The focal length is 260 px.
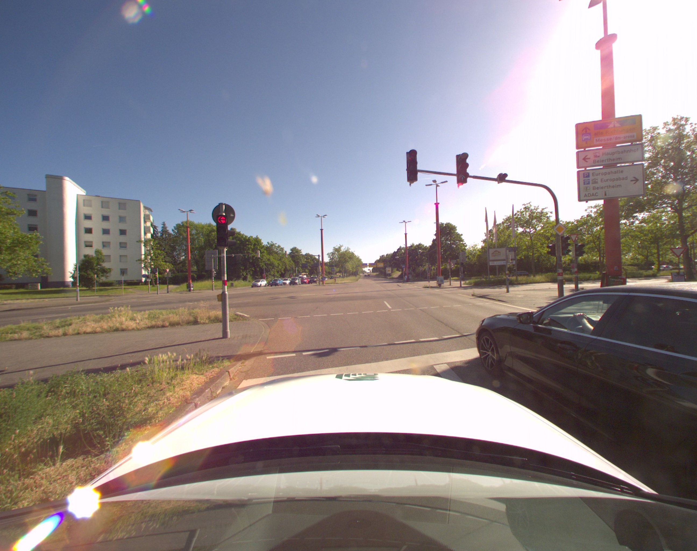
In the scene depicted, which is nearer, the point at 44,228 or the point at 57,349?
the point at 57,349

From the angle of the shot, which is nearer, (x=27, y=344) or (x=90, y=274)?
(x=27, y=344)

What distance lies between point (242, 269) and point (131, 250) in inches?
881

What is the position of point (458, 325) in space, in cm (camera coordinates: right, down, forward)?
(312, 153, 777)

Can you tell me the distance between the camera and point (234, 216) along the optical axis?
702 cm

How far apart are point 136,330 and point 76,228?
65.2 metres

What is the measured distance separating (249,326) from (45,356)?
435cm

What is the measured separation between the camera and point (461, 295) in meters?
18.1

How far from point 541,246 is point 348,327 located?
38851mm

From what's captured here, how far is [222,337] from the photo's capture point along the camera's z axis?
6912 millimetres

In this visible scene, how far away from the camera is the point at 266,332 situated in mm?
7464

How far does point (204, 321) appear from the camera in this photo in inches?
367

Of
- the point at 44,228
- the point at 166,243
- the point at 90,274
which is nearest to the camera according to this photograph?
the point at 90,274

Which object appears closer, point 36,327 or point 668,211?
point 36,327

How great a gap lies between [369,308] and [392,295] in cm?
726

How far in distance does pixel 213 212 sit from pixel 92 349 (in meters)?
4.20

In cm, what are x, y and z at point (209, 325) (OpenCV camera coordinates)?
(-488, 172, 886)

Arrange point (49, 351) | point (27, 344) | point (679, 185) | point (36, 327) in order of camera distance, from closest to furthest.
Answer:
point (49, 351), point (27, 344), point (36, 327), point (679, 185)

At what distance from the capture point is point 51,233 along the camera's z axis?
47.2m

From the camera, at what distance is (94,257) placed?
148ft

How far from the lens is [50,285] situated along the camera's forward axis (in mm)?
47122

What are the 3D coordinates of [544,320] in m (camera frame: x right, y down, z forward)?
(2.21, 0.53, 3.01)

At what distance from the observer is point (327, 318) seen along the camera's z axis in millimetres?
9613
